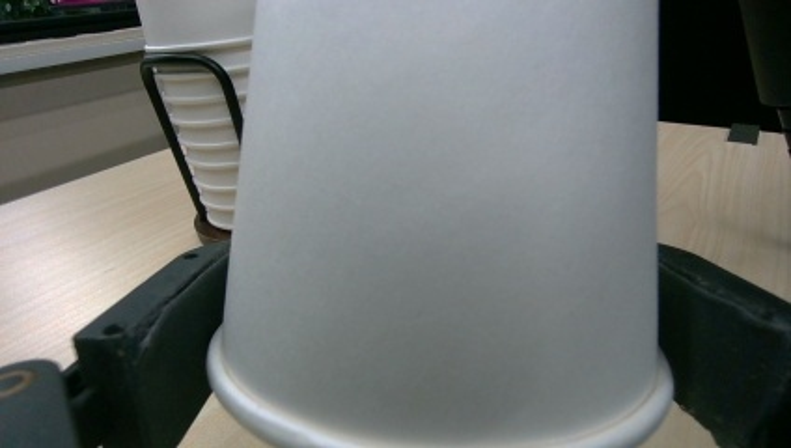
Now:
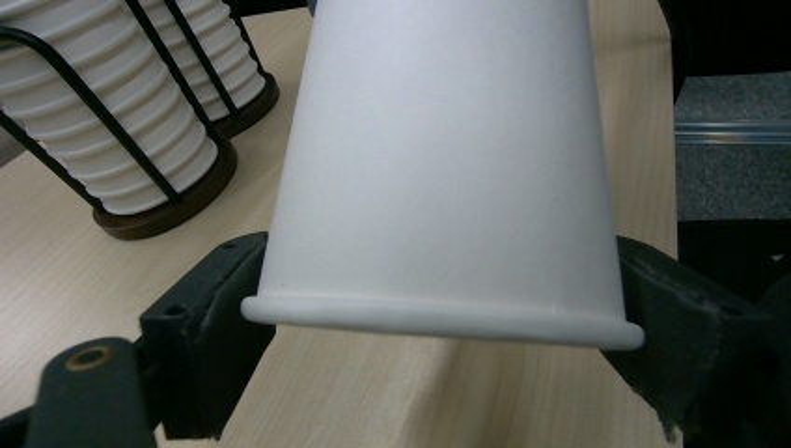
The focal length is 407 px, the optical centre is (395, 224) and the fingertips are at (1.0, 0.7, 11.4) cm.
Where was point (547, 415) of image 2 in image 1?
out of view
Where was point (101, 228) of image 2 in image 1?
[196, 234]
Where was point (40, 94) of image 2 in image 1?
[202, 111]
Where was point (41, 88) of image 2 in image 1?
[206, 107]
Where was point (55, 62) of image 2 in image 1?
[227, 90]
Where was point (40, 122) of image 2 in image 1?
[191, 132]
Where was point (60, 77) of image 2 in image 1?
[225, 102]
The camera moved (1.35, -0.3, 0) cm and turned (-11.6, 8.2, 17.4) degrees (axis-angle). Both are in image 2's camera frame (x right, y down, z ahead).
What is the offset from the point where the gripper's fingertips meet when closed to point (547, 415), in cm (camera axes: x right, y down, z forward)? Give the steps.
Match in image 1: out of view, so can't triangulate
Estimated depth: about 13.7 cm
Right of the camera = (x - centre x) * depth / focal length = (547 - 395) * 13.7 / 407 = 5.1 cm
Down from the camera = (y - centre y) * depth / focal length = (415 - 224) * 13.7 / 407 = 6.4 cm
Offset = (right, down, depth) - fingertips = (5.1, 6.4, 13.7) - (1.0, 0.7, 11.4) = (4.1, 5.7, 2.3) cm
Between the fingers? no
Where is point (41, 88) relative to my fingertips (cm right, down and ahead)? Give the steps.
Match in image 1: (206, 107)
Lens distortion: small
Corrected for the turn = (206, 107) rotated by (11.6, -8.2, -17.4) degrees = (67, 81)
Parallax in x = 67 - 41 = 26 px
Pixels from centre = 67 - 395 = -328 px
Depth = (focal length * move right - pixels from centre * move ahead) / parallax = (407 * 1.35 - (-328) * 0) / 26 = (549.45 - 0) / 26 = 549.45 / 26 = 21.1 cm
Right of the camera: about -18.6 cm
Down from the camera: about -7.2 cm
Offset = (right, down, depth) - fingertips = (-18.6, -7.2, 21.1) - (1.0, 0.7, 11.4) = (-19.6, -7.9, 9.7) cm
Between the fingers? no
